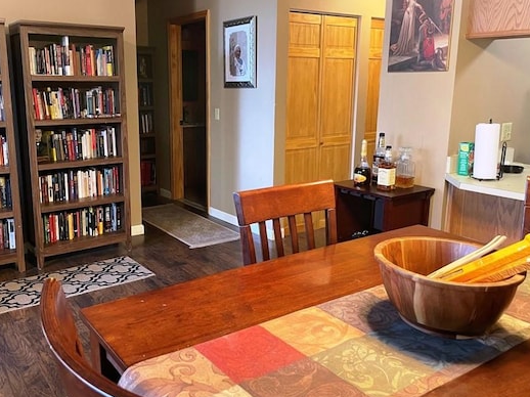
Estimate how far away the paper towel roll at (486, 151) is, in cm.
242.6
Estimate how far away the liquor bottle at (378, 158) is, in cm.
296.3
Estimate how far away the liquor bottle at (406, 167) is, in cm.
286.7
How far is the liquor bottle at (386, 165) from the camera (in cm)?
279.3
